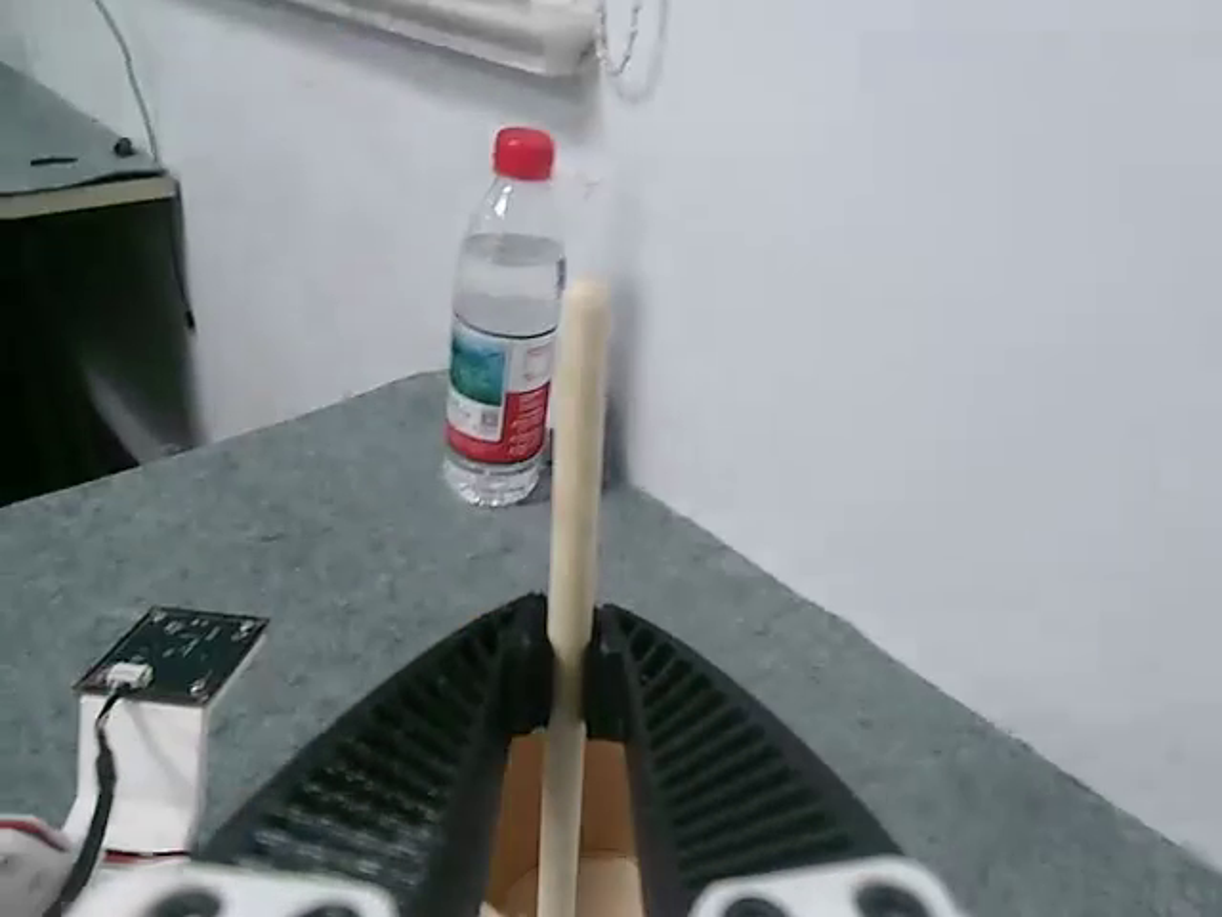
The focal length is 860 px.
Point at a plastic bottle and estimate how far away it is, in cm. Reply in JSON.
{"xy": [510, 262], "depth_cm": 45.7}
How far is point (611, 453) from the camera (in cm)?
57.7
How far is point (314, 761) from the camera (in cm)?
8.8
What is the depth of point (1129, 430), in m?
0.350
